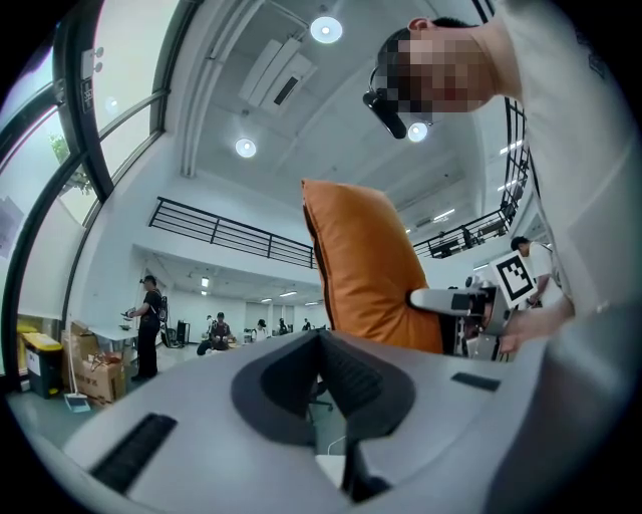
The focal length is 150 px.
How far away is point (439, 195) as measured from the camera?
5.888 meters

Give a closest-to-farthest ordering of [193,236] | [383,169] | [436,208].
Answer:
[193,236]
[383,169]
[436,208]

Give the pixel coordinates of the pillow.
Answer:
(371,271)

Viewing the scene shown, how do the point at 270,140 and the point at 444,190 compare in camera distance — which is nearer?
the point at 270,140

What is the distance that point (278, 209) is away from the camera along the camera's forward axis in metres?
4.918

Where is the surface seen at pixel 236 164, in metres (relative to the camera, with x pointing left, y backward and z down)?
(2.720, -4.080, -3.033)

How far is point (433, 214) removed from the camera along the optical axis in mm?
7084

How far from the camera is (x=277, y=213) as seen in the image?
4829mm

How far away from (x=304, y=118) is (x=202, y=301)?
27.156 ft

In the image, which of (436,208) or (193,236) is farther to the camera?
(436,208)

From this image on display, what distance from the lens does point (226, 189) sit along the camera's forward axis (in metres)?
3.823

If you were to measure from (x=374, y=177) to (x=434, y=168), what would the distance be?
2602mm

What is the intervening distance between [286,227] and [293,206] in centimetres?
89.9

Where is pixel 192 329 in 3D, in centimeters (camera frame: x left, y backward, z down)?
(575.3, -520.3, 325.5)

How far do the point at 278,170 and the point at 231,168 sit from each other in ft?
5.246

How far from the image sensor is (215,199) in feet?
11.561

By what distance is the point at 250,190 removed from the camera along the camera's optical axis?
4.392 meters

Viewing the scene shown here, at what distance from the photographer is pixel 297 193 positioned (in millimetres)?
5579
